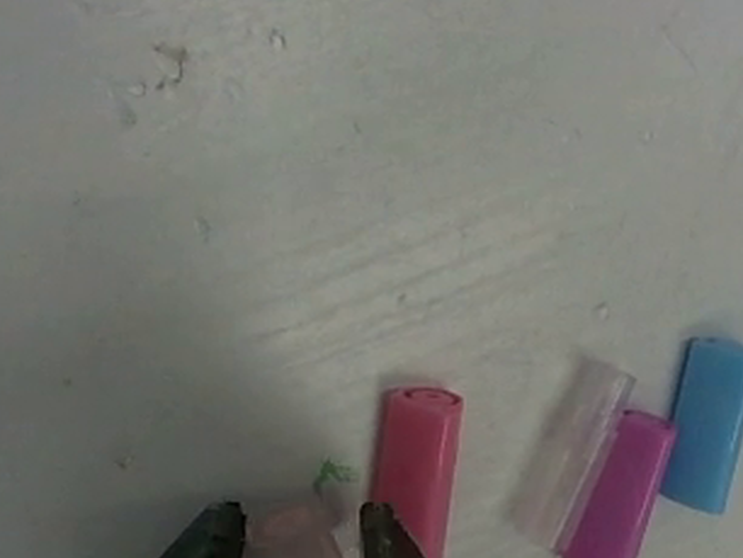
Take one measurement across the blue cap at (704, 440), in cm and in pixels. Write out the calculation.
Actual size ~ 3.1 cm
Edge pixels: (689, 505), (728, 340)
Apparent size = sqrt((728 - 689)**2 + (505 - 340)**2) = 170 px
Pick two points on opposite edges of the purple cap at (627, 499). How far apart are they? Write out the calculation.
Actual size ~ 1.0 cm
Edge pixels: (593, 488), (651, 507)
Apparent size = sqrt((651 - 593)**2 + (507 - 488)**2) = 61 px
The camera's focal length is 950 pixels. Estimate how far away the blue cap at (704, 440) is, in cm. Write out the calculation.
Depth = focal length * actual size / apparent size = 950 * 3.1 / 170 = 17.3 cm
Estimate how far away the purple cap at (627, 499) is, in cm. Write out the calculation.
Depth = focal length * actual size / apparent size = 950 * 1.0 / 61 = 15.6 cm
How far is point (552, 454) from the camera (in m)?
0.167
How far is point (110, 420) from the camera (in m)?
0.139
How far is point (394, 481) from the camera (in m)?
0.153
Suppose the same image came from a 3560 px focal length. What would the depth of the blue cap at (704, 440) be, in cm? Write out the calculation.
Depth = focal length * actual size / apparent size = 3560 * 3.1 / 170 = 64.9 cm
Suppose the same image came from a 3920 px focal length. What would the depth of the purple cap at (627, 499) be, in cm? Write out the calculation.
Depth = focal length * actual size / apparent size = 3920 * 1.0 / 61 = 64.3 cm
